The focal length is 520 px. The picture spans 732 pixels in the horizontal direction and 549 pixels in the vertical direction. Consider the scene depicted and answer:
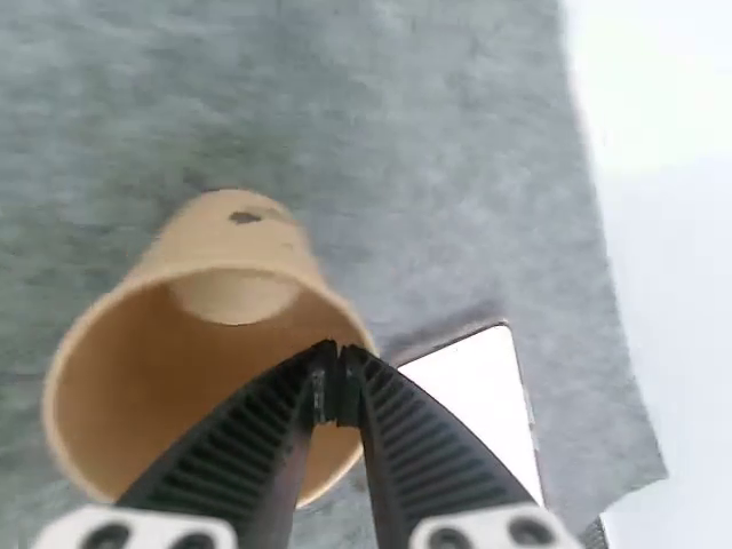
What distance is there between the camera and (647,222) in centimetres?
31.0

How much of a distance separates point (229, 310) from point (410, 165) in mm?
105

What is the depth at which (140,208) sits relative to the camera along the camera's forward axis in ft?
0.611

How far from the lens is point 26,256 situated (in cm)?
17.0

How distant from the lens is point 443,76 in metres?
0.249

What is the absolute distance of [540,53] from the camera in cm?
27.9

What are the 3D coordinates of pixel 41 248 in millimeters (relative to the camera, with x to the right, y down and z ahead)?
(-105, -7, 172)

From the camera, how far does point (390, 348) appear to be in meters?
0.234

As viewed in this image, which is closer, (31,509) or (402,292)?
(31,509)

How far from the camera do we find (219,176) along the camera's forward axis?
19.9 cm

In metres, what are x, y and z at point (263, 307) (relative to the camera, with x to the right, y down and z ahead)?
(-0.038, 0.015, 0.205)

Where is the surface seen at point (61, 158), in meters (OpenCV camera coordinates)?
(-0.100, -0.037, 0.175)

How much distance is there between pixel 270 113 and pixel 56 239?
0.091 m

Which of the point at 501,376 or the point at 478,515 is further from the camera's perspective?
the point at 501,376

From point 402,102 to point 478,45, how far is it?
0.057 metres

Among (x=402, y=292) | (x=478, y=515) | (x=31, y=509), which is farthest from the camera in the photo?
(x=402, y=292)

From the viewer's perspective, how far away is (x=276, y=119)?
0.210 m

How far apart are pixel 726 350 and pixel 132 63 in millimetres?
333

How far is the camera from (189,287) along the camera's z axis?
0.193 m

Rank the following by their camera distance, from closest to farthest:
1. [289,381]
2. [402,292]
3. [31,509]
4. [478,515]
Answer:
[478,515] → [289,381] → [31,509] → [402,292]

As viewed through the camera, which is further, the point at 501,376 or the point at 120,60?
the point at 501,376

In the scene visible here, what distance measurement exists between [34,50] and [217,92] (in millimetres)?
60

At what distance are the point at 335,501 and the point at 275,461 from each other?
142mm
